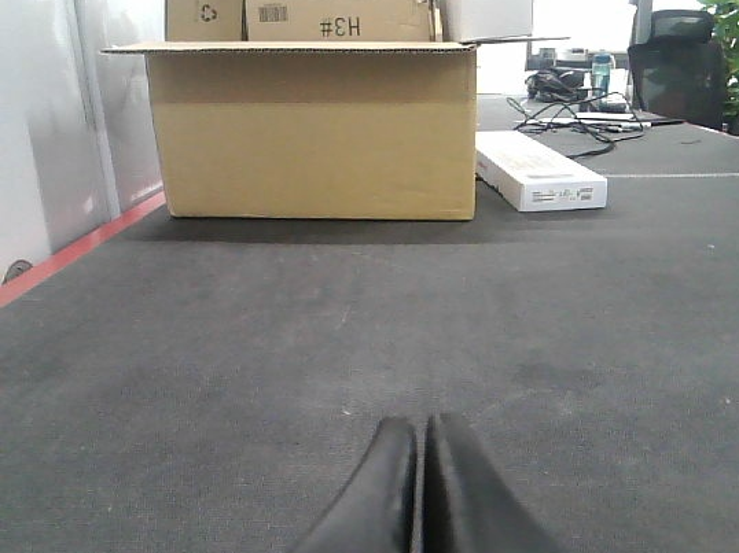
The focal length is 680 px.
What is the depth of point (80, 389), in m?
0.51
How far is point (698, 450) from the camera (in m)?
0.43
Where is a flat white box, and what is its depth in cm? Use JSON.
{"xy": [539, 172], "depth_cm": 108.8}
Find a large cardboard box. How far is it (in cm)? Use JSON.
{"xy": [313, 126], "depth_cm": 92.4}
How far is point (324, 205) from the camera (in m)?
0.97
